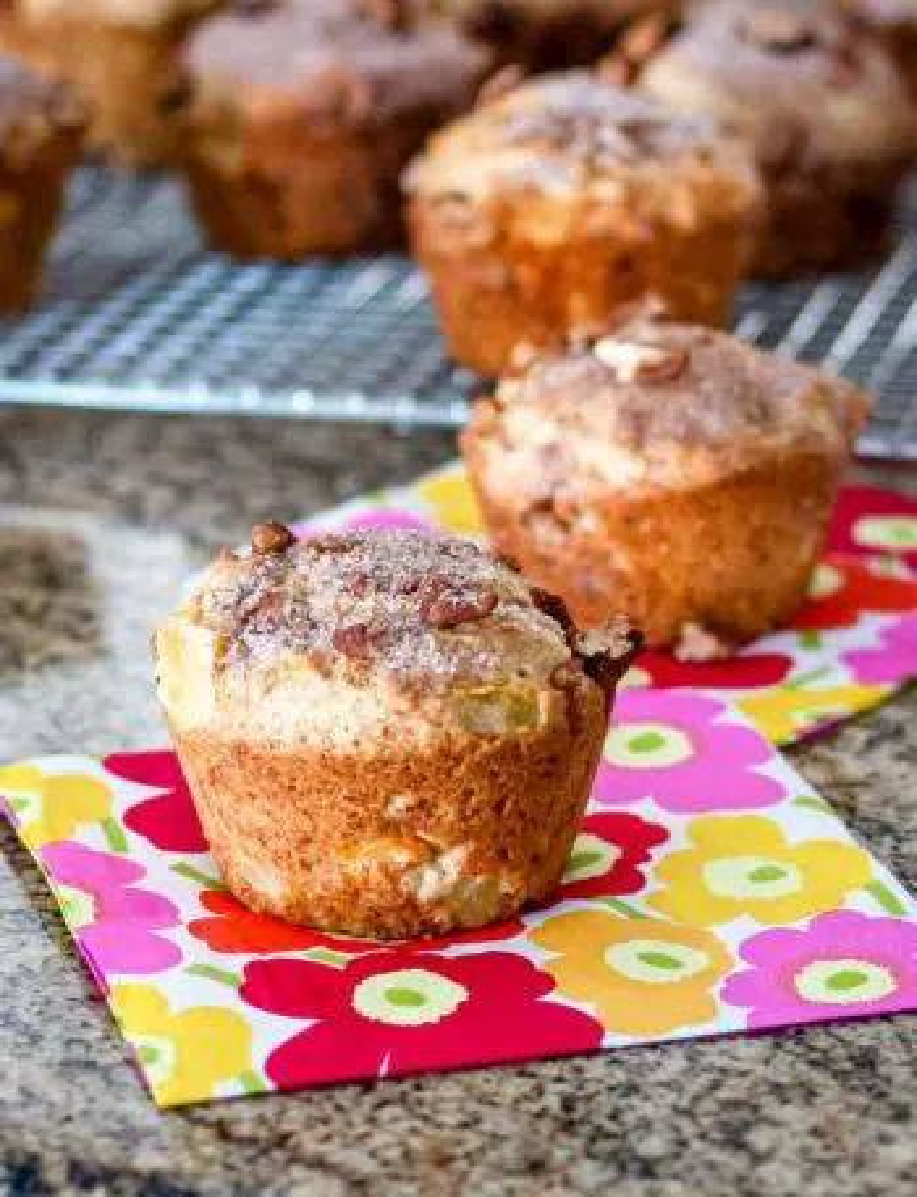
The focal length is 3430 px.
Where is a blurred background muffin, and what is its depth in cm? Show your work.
Pixel: (666, 478)
Opposite edges: (462, 446), (829, 504)
Size in pixels = sqrt((829 - 462)^2 + (504 - 446)^2) = 372 px
Physical size ≈ 7.0 cm
Depth = focal length * physical size / size in pixels = 3430 * 7.0 / 372 = 64.5 cm
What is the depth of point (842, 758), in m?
0.601
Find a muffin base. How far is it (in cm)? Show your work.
Pixel: (396, 826)
Opposite edges: (208, 836), (585, 805)
Size in pixels = sqrt((585 - 208)^2 + (836 - 805)^2) = 378 px
Physical size ≈ 5.8 cm
Depth = focal length * physical size / size in pixels = 3430 * 5.8 / 378 = 52.6 cm
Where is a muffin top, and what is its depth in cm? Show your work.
Pixel: (373, 635)
Opposite edges: (158, 635), (630, 640)
Size in pixels = sqrt((630 - 158)^2 + (640 - 635)^2) = 472 px
Physical size ≈ 7.3 cm
Depth = focal length * physical size / size in pixels = 3430 * 7.3 / 472 = 53.0 cm
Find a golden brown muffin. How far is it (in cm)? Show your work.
Pixel: (383, 729)
Opposite edges: (158, 656), (588, 792)
Size in pixels = sqrt((588 - 158)^2 + (792 - 656)^2) = 451 px
Physical size ≈ 6.9 cm
Depth = focal length * physical size / size in pixels = 3430 * 6.9 / 451 = 52.5 cm
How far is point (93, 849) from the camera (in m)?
0.546
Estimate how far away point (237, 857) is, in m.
0.534
